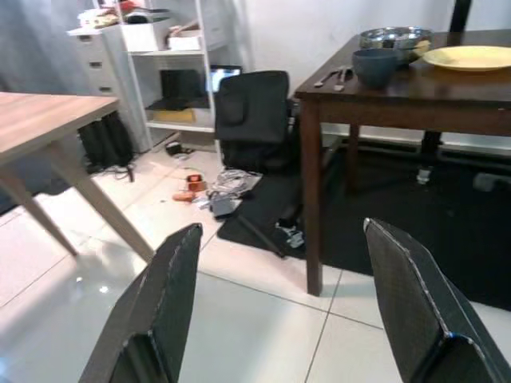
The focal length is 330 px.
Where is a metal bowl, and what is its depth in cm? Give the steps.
Position in the image: (410, 41)
Edge pixels: (360, 45), (429, 45)
Apparent span = 429 − 360 = 69 px
True span ≈ 14.8 cm
Depth = focal length × true span / apparent span = 330 × 14.8 / 69 = 70.8 cm
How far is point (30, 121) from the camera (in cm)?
65.6
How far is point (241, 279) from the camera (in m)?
1.05
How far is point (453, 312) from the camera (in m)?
0.07
